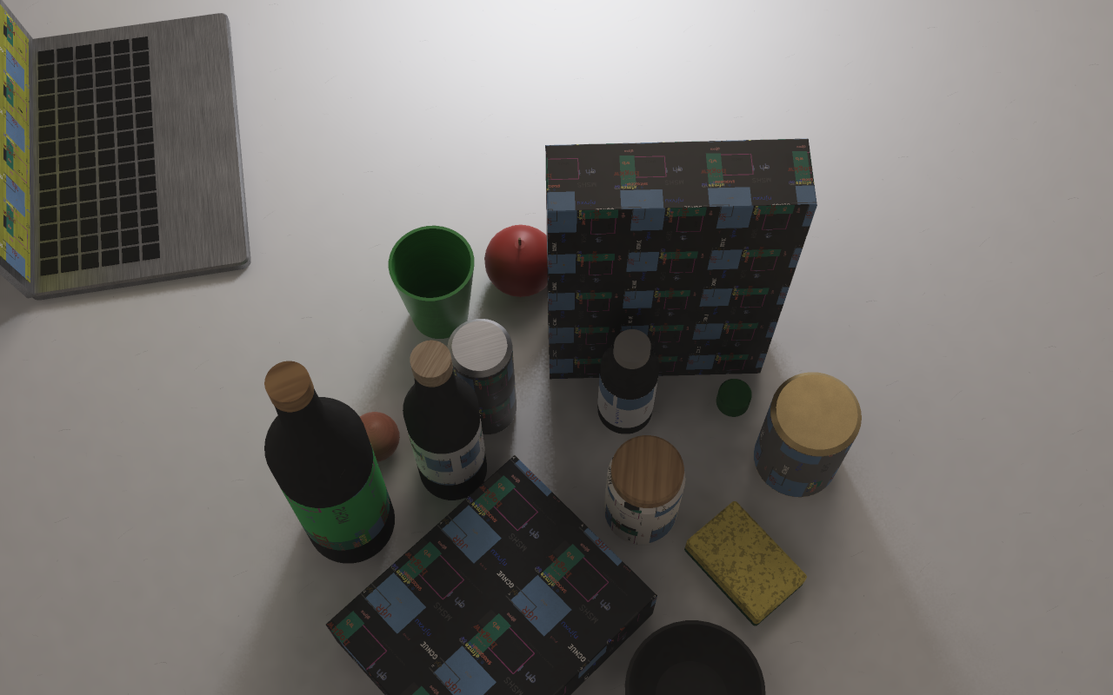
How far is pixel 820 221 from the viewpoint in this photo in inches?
50.29

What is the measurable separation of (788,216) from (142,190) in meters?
0.655

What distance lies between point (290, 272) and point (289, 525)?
0.250m

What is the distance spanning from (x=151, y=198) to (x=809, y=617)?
2.380 ft

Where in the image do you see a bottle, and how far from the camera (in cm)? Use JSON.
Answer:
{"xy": [326, 468], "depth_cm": 95.2}

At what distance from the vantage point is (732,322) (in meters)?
1.111

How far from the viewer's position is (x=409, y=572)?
1.067 metres

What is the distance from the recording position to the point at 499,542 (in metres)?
1.077

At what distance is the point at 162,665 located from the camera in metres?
1.096

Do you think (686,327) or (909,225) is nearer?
(686,327)

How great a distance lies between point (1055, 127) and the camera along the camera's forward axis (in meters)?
1.324

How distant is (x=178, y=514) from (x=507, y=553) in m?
0.300

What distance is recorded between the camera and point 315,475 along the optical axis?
37.54 inches

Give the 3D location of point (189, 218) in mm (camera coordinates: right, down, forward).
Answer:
(-350, -123, 1266)

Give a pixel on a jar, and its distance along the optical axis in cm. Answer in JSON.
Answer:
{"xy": [643, 489], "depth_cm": 104.6}

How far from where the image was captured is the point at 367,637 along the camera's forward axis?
104.4cm

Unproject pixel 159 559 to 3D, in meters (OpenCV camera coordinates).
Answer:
(-0.340, 0.182, 1.135)

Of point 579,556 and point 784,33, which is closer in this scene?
point 579,556

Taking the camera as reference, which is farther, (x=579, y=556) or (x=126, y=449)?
(x=126, y=449)
